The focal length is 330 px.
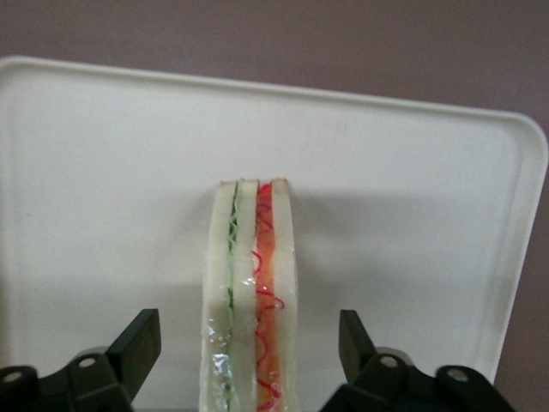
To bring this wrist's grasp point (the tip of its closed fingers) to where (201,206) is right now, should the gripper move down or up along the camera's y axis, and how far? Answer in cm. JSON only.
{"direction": "up", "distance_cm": 5.5}

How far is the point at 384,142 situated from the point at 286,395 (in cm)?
16.9

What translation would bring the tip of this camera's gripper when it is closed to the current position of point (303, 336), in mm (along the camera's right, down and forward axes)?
(32, 44, 91)

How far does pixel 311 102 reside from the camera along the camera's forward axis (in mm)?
222

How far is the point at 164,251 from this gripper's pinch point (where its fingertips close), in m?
0.099

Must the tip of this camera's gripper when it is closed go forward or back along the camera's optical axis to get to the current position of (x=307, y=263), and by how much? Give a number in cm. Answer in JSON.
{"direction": "forward", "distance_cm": 7.9}

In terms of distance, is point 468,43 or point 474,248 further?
point 474,248

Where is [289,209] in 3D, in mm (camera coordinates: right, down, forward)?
(8, 0, 199)

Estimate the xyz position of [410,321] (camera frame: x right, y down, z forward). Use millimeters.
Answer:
(105, 87, 260)

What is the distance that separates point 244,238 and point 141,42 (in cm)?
14.3

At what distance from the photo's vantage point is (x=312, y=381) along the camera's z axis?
0.263 metres

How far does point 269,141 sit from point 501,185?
175 millimetres

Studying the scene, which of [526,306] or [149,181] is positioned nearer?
[149,181]

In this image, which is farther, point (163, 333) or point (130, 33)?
point (163, 333)

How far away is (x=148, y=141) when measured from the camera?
217 mm

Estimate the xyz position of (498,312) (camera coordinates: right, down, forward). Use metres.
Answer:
(0.178, 0.081, 0.265)

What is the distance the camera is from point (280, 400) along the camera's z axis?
0.505ft

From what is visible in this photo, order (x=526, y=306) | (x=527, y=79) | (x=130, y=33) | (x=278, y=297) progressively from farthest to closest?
(x=526, y=306) > (x=527, y=79) > (x=130, y=33) > (x=278, y=297)

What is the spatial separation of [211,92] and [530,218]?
0.820ft

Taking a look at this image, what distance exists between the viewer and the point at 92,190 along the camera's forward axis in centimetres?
22.0

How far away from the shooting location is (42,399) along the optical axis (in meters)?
0.099

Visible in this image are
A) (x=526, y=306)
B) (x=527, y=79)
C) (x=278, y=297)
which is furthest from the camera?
(x=526, y=306)

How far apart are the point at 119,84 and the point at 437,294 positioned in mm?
272

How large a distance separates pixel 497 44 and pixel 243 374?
0.262 m

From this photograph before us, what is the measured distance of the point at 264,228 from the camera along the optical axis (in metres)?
0.180

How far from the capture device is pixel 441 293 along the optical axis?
0.258 m

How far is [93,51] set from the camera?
20.7cm
